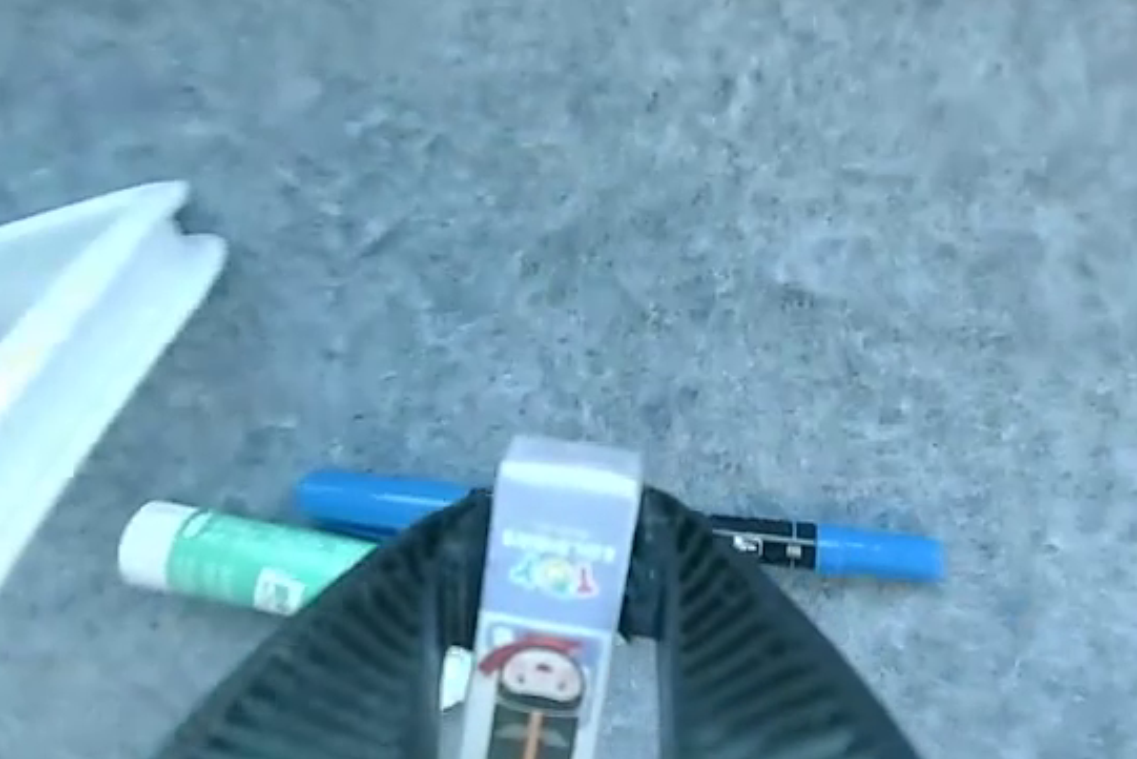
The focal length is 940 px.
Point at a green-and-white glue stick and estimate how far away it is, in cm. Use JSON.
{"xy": [188, 551], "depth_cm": 21.4}
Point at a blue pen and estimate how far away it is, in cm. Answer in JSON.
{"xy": [364, 505], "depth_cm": 20.9}
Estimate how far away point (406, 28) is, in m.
0.204
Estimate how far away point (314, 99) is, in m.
0.210
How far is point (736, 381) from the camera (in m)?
0.201
